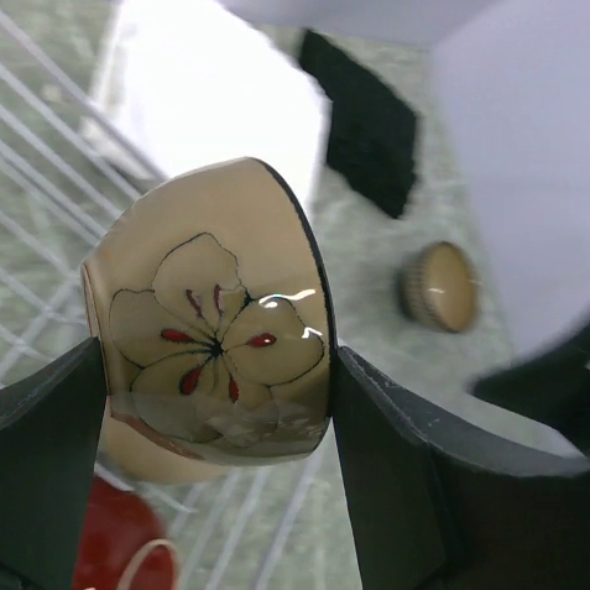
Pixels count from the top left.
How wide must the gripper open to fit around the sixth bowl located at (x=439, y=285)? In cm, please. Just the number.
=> 9.7
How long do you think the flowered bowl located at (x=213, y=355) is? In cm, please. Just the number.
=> 9.6
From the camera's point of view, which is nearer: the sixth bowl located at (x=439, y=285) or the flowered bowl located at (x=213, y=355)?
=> flowered bowl
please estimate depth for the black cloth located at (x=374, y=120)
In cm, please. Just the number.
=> 57.5
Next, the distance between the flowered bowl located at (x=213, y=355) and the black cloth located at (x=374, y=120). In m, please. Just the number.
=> 0.526
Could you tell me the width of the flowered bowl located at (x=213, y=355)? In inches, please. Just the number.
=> 2.7
